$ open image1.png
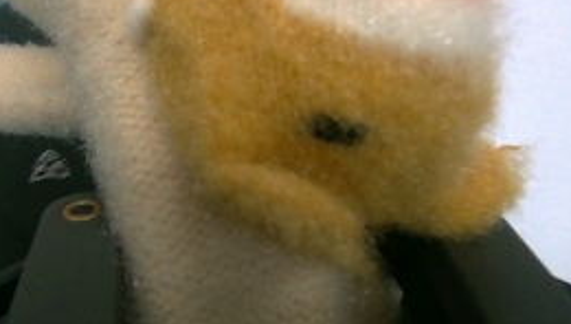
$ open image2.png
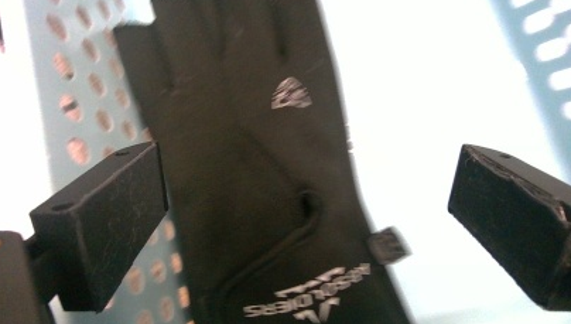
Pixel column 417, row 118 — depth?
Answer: About 157 millimetres.
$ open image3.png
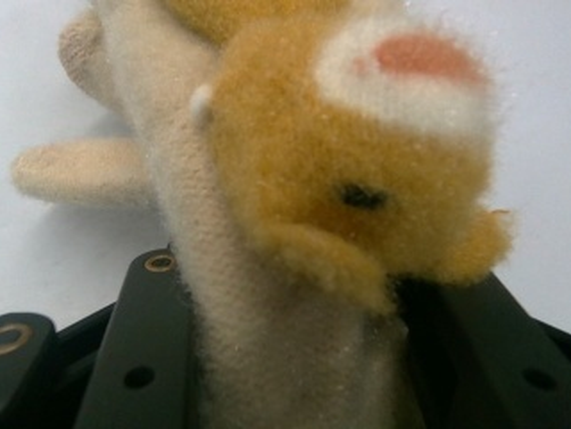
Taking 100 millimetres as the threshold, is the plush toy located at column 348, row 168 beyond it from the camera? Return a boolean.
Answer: False
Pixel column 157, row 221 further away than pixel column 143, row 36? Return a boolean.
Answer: True
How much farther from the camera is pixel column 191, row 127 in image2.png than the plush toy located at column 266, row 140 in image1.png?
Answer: 69 millimetres.
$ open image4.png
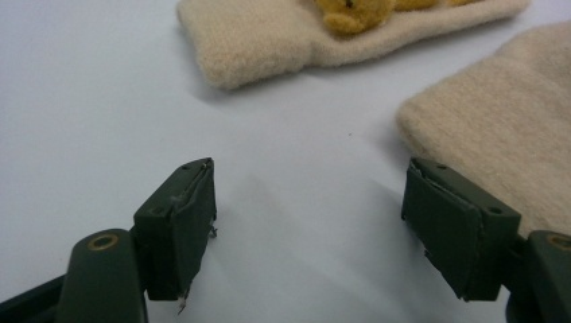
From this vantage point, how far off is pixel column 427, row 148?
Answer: About 104 millimetres.
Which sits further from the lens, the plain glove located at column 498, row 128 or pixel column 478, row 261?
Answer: The plain glove located at column 498, row 128.
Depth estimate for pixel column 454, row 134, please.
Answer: About 102 millimetres.
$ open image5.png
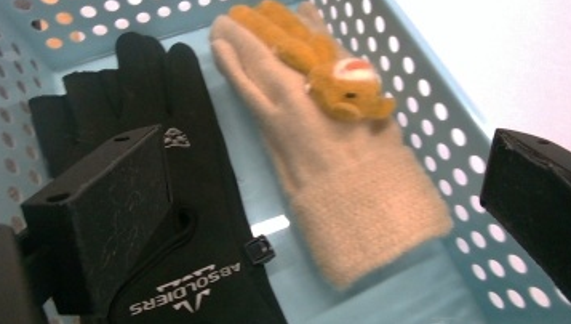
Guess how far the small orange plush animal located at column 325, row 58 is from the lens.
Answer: About 198 millimetres.
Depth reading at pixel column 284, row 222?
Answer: About 207 millimetres.
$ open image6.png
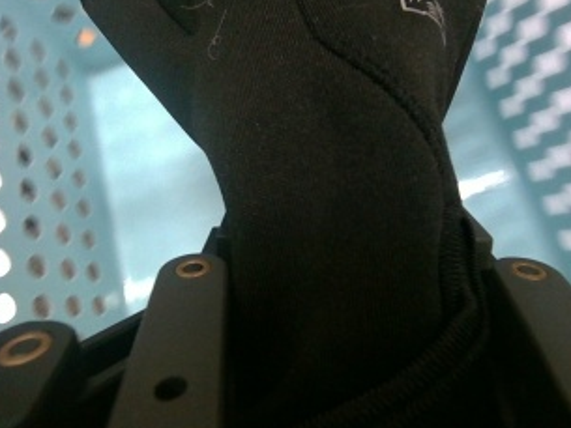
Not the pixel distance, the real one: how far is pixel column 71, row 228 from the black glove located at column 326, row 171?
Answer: About 144 millimetres.
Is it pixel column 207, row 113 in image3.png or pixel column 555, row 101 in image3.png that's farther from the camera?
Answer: Pixel column 555, row 101 in image3.png.
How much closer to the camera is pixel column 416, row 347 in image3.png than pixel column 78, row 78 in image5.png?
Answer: 134 millimetres.
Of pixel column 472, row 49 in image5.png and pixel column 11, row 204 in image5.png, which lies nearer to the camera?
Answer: Pixel column 11, row 204 in image5.png.
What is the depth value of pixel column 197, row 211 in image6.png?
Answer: About 197 millimetres.
